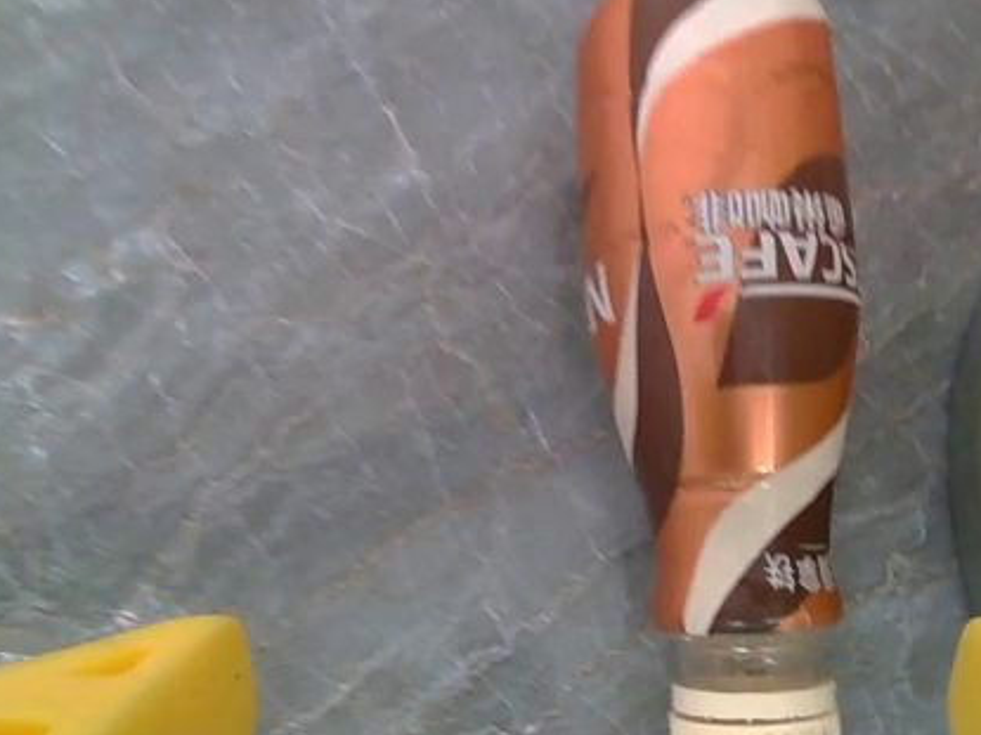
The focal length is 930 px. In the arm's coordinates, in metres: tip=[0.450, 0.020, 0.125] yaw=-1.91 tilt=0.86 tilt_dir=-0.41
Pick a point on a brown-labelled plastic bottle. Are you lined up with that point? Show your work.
Brown-labelled plastic bottle: at (722, 322)
Spot straight below the gripper: (561, 687)
Offset right in the picture: about 0.026 m
Offset up in the picture: about 0.061 m
Picture right, in the arm's axes = (cos(yaw), sin(yaw)) = (cos(-1.91), sin(-1.91)) = (-0.333, -0.943)
Picture up, in the arm's axes = (-sin(yaw), cos(yaw)) = (0.943, -0.333)
Move = offset right * picture right + offset up * picture up = 0.026 * (-0.333, -0.943) + 0.061 * (0.943, -0.333) = (0.049, -0.045) m
Target = tip + move = (0.450, 0.020) + (0.049, -0.045) = (0.499, -0.025) m
Distance to move = sqrt(0.049^2 + (-0.045)^2) = 0.067 m
Lined up (within 0.02 m)? 0.067 >= 0.02, so no
